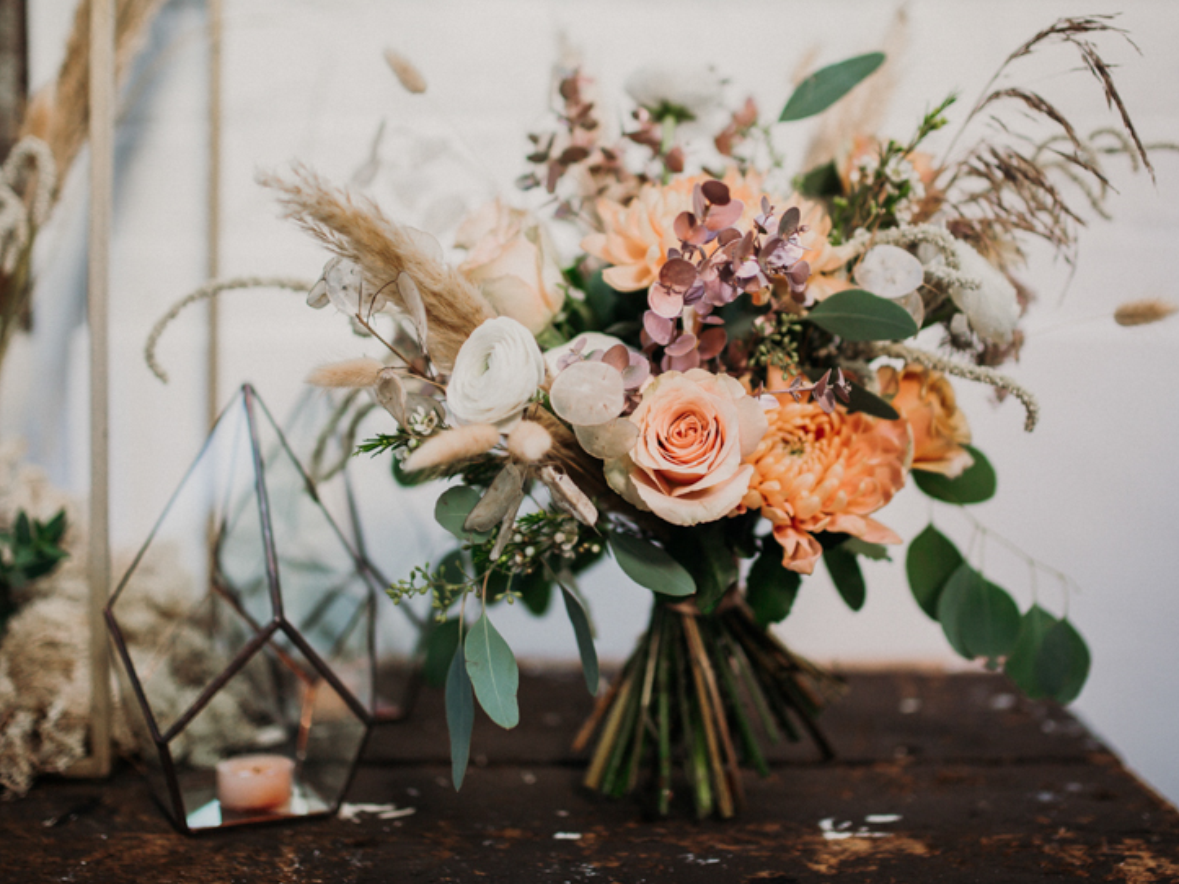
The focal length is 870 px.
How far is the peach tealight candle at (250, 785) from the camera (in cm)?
67.1
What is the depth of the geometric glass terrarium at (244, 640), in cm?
72.0
